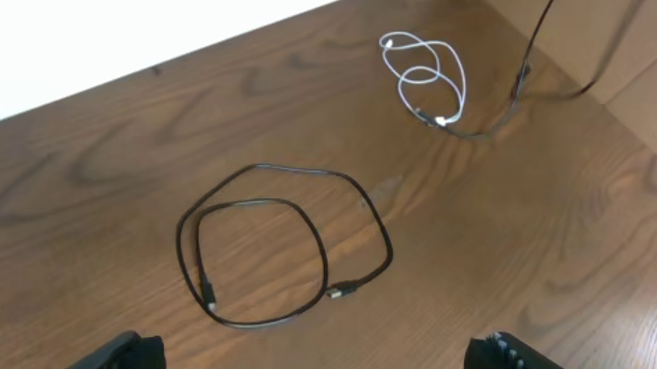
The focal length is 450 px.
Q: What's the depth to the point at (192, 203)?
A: I'd say 50.5cm.
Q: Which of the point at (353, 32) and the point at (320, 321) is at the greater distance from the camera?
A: That would be the point at (353, 32).
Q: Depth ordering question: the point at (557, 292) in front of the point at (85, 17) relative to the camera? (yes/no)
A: no
